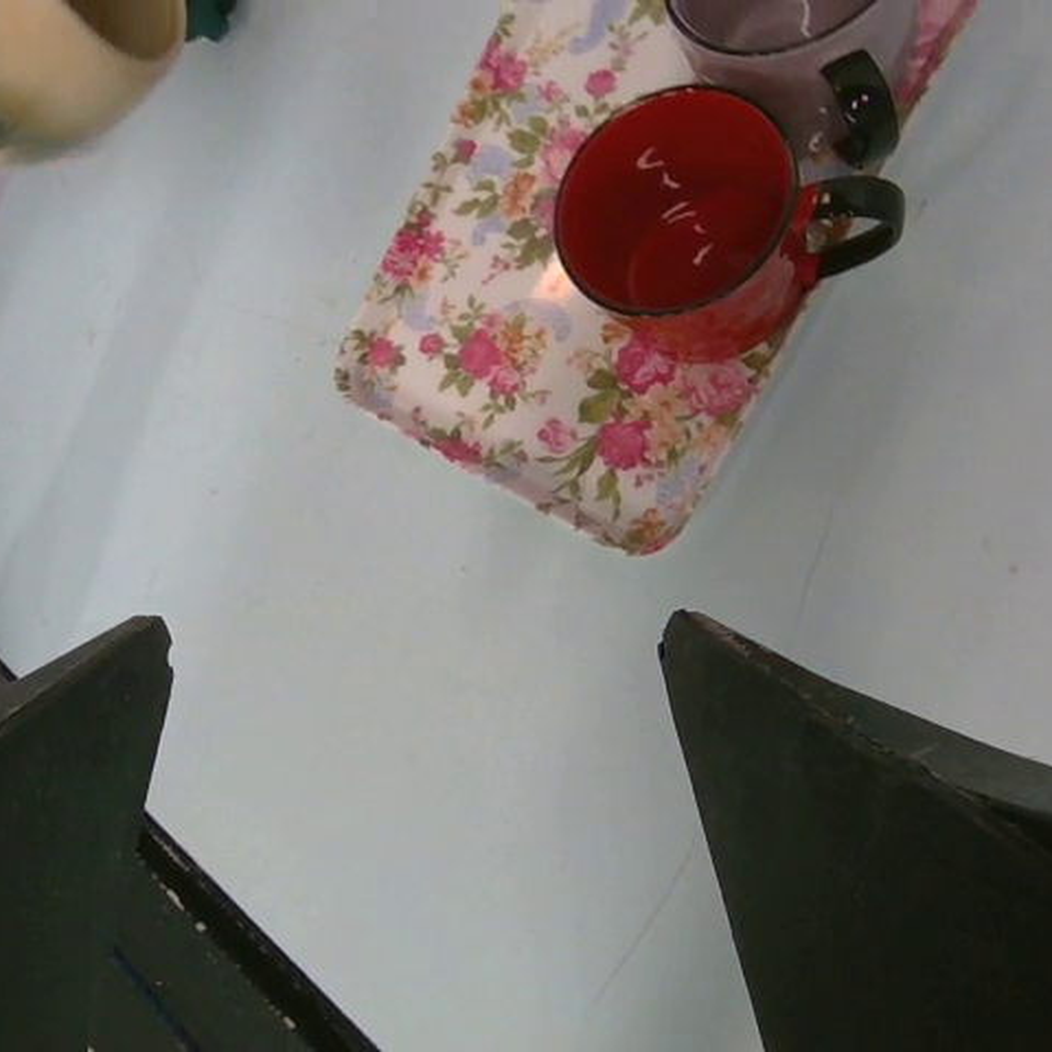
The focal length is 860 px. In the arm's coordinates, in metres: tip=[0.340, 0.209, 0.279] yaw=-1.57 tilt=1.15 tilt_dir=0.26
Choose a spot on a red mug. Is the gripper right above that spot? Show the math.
Red mug: pixel (687, 213)
Going straight down, the gripper lands at: (720, 669)
Offset right in the picture ~ 0.007 m (as if seen from straight overhead; perspective puts the point's pixel left of the landing spot)
Offset up in the picture ~ 0.196 m
Picture right, in the arm's axes = (cos(yaw), sin(yaw)) = (cos(-1.57), sin(-1.57)) = (0.001, -1.000)
Picture up, in the arm's axes = (-sin(yaw), cos(yaw)) = (1.000, 0.001)
Move = offset right * picture right + offset up * picture up = 0.007 * (0.001, -1.000) + 0.196 * (1.000, 0.001) = (0.196, -0.007) m
Target = tip + move = (0.340, 0.209) + (0.196, -0.007) = (0.536, 0.202) m
Distance to move = sqrt(0.196**2 + (-0.007)**2) = 0.196 m
Lined up (within 0.02 m)? 0.196 >= 0.02, so no
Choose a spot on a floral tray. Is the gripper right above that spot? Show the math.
Floral tray: pixel (478, 351)
Going straight down, the gripper lands at: (720, 669)
Offset right in the picture ~ -0.108 m
Offset up in the picture ~ 0.165 m
Picture right, in the arm's axes = (cos(yaw), sin(yaw)) = (cos(-1.57), sin(-1.57)) = (0.001, -1.000)
Picture up, in the arm's axes = (-sin(yaw), cos(yaw)) = (1.000, 0.001)
Move = offset right * picture right + offset up * picture up = -0.108 * (0.001, -1.000) + 0.165 * (1.000, 0.001) = (0.165, 0.108) m
Target = tip + move = (0.340, 0.209) + (0.165, 0.108) = (0.505, 0.317) m
Distance to move = sqrt(0.165**2 + 0.108**2) = 0.197 m
Lined up (within 0.02 m)? 0.197 >= 0.02, so no
